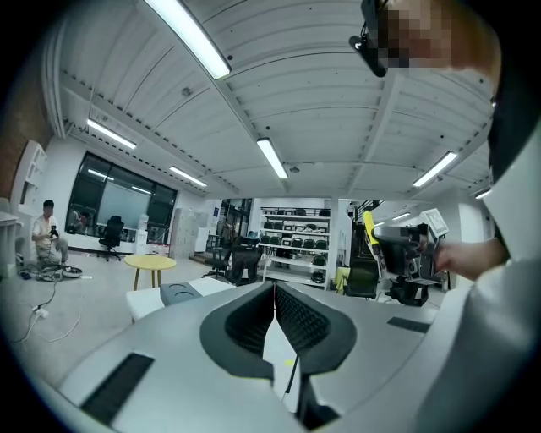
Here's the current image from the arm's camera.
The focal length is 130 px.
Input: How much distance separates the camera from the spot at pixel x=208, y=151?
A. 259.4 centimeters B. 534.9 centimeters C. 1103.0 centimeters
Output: A
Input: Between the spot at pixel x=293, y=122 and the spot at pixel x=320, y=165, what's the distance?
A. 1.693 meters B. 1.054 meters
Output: B
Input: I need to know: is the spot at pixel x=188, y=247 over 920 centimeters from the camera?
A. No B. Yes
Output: A
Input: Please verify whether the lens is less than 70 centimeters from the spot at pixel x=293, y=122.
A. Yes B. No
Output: B
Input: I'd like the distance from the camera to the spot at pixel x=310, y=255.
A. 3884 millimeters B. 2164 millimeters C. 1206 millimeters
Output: A
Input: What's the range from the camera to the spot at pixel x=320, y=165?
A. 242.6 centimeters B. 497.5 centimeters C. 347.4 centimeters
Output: A
